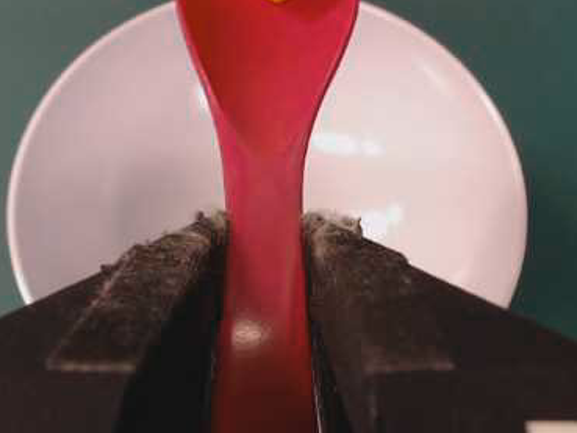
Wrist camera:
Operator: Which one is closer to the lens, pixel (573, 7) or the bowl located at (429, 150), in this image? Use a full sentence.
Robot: Comparing how far pixel (573, 7) and the bowl located at (429, 150) are from the camera, the nearer is the bowl located at (429, 150).
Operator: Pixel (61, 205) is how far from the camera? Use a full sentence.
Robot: The camera is separated from pixel (61, 205) by 32.2 cm.
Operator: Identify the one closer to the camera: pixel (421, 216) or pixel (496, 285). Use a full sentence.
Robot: Comparing pixel (421, 216) and pixel (496, 285), the smaller distance from the camera belongs to pixel (496, 285).
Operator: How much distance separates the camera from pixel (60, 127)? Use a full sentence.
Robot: Looking through the camera, pixel (60, 127) is about 32.3 cm away.
